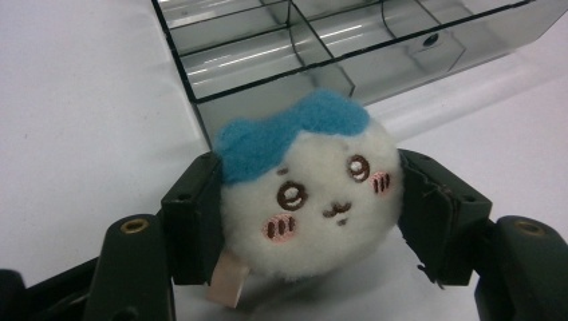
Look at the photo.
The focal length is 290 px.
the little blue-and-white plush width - 5 cm
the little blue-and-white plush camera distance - 7 cm
